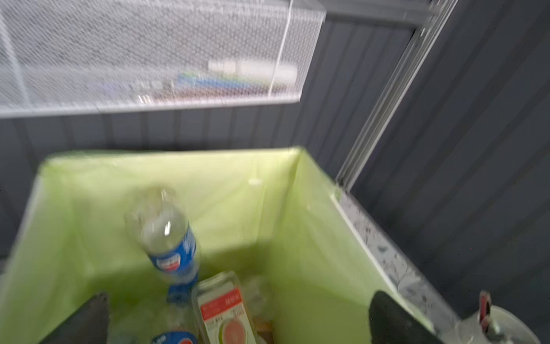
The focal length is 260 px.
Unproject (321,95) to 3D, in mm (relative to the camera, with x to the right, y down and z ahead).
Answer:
(98, -160, 596)

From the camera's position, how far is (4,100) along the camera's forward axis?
0.197 metres

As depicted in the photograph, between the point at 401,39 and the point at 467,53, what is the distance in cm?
12.2

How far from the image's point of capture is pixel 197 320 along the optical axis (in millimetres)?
327

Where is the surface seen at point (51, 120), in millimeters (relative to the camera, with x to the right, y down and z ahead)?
(-328, -70, 338)

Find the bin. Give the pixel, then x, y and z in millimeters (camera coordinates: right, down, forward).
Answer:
(58, 215), at (-202, 38, 219)

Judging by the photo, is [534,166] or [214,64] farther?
[534,166]

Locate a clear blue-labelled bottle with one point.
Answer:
(167,243)

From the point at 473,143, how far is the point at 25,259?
2.375 feet

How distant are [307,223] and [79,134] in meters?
0.366

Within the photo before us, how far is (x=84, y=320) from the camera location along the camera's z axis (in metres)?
0.074

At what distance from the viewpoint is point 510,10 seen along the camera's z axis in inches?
20.28

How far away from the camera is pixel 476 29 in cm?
55.8

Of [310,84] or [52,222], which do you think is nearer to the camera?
[52,222]

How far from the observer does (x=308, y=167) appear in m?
0.323

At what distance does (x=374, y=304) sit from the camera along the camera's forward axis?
0.100 m

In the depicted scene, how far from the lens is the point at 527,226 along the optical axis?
553 mm

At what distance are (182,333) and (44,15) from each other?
1.081 feet

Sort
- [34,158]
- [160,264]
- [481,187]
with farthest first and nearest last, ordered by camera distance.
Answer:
[481,187], [34,158], [160,264]
